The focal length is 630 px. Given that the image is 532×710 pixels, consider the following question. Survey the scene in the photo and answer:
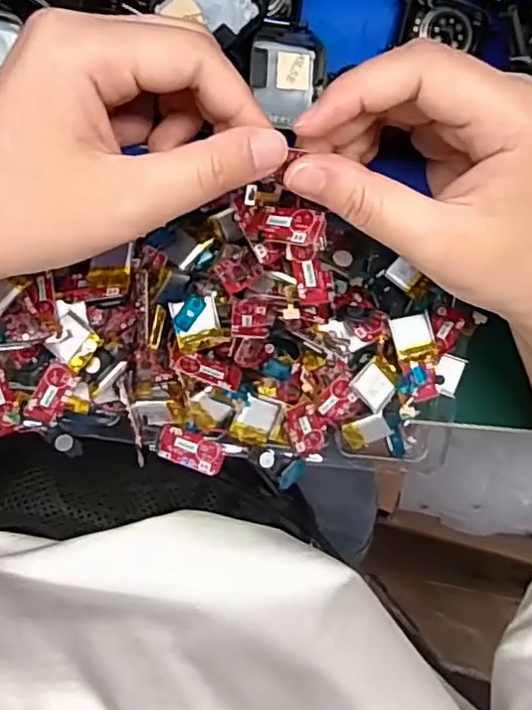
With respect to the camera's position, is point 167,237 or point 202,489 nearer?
point 167,237

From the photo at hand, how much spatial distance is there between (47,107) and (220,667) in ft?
0.786

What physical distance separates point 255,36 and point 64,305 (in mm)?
137

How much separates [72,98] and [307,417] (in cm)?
17.5

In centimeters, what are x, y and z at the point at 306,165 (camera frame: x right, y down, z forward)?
(1.3, -6.2, 20.1)

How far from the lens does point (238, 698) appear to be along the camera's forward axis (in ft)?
0.896

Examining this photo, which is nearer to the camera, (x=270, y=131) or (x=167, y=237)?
(x=270, y=131)

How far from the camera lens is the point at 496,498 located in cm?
84.1

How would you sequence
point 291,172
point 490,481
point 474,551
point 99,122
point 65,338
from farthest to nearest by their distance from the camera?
point 490,481 → point 474,551 → point 65,338 → point 291,172 → point 99,122

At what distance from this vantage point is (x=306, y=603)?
13.09 inches

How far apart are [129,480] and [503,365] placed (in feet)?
0.716

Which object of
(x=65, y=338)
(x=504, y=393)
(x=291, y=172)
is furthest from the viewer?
(x=504, y=393)

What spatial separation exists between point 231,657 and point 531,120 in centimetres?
25.1

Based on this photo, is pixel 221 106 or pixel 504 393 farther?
pixel 504 393

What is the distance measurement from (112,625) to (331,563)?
119 mm

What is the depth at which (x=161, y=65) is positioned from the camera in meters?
0.178

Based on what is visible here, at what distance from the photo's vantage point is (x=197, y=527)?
1.170ft

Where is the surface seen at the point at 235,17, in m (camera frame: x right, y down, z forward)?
(-0.013, -0.138, 0.248)

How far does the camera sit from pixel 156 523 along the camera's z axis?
360 millimetres

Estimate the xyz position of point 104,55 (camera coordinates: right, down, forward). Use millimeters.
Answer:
(-45, -84, 169)

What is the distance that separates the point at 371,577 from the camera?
770 millimetres

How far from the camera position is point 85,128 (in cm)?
17.4

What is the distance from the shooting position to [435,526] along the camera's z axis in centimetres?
79.8
